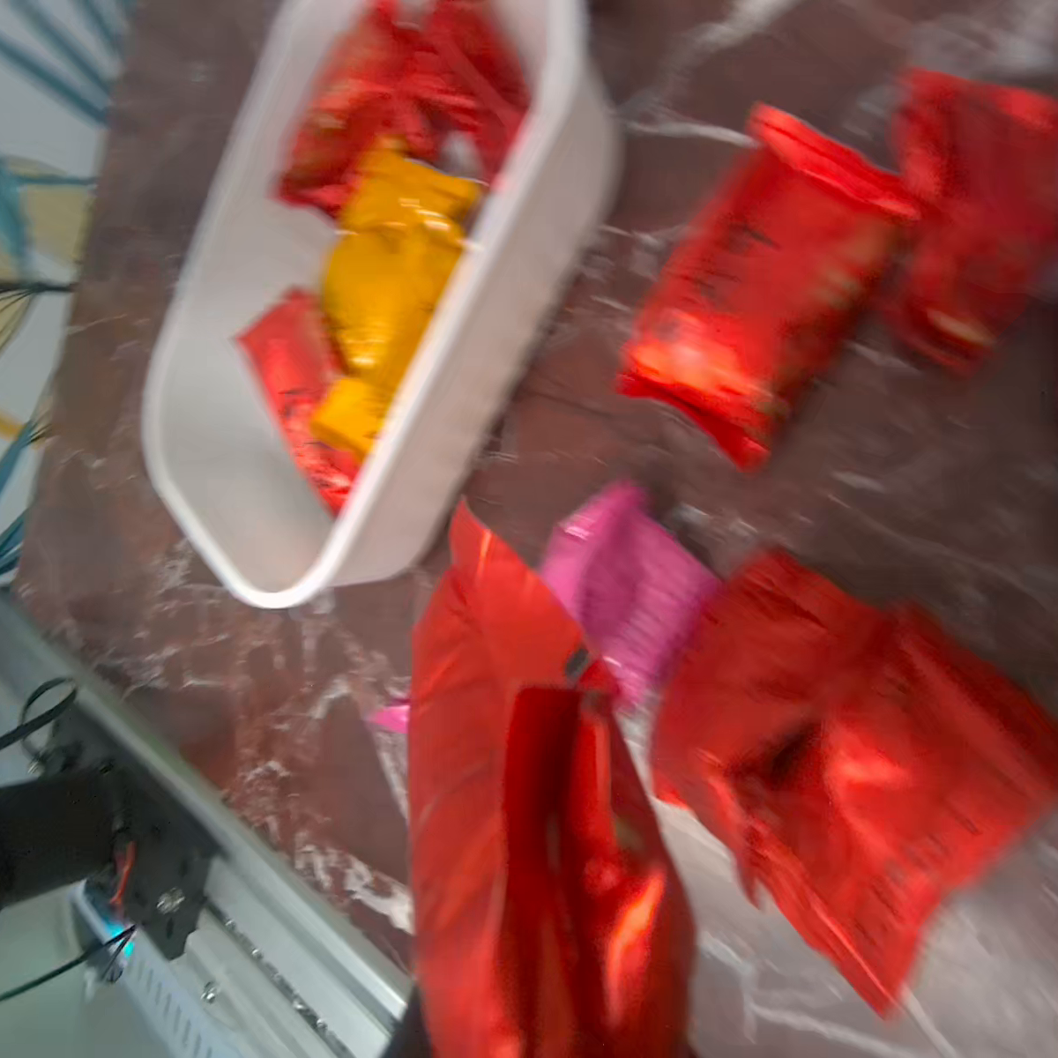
In this photo, the way the pink sachet at (619, 570) must go, left or right, to reach the red sachet at (854, 751) is right.
In this photo, the way the pink sachet at (619, 570) must go, left or right, to reach the white storage box at (255, 519) is left.
For the white storage box at (255, 519) to get to the red tea bag at (771, 273), it must be dragged across the image to the right.
